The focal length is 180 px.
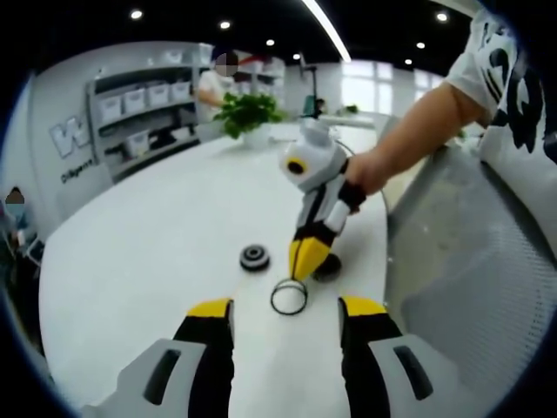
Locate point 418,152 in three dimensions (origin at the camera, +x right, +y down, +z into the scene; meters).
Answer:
(0.214, -0.096, 0.225)

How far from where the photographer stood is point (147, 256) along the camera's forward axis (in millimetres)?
273

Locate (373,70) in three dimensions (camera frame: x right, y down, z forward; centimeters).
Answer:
(213.5, -338.0, 299.0)

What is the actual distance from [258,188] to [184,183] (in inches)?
11.38

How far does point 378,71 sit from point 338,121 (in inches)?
81.27

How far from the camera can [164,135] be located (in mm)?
1896

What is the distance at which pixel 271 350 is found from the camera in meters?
0.154

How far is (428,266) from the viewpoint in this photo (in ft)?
0.615

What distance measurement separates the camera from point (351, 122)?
2.888 meters

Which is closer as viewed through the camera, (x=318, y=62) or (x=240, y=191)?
(x=240, y=191)

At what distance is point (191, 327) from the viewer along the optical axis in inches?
2.73

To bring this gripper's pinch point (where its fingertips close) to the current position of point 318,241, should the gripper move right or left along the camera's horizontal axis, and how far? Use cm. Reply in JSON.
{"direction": "right", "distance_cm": 3.3}

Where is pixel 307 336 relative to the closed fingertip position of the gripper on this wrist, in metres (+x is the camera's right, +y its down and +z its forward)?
(0.023, 0.073, 0.051)

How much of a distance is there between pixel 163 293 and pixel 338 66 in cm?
504.0

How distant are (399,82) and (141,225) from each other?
5005mm

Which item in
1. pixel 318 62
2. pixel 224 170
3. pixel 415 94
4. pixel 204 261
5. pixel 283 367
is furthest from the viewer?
pixel 318 62

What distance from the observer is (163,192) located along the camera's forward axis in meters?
0.519

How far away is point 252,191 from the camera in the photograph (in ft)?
1.520

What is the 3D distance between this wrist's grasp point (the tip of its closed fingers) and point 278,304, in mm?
103

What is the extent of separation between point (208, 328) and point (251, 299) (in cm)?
14.9

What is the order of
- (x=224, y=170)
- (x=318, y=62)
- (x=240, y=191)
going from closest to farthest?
(x=240, y=191), (x=224, y=170), (x=318, y=62)

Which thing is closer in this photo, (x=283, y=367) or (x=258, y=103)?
(x=283, y=367)

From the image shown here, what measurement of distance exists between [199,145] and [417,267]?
136.7 cm

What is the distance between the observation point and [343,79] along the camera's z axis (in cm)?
341.5

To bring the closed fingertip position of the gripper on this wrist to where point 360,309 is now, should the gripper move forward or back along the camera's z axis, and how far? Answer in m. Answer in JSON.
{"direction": "back", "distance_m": 0.034}

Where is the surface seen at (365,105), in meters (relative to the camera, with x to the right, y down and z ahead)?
(1.939, -2.525, 3.495)
